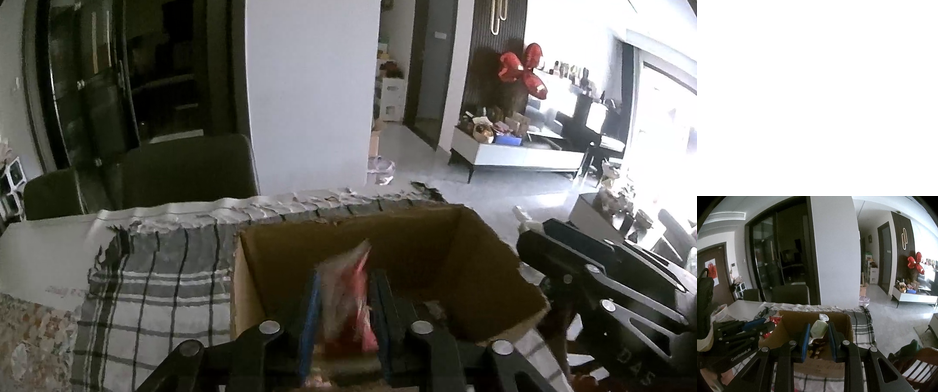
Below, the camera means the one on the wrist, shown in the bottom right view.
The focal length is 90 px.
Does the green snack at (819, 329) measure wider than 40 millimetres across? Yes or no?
no
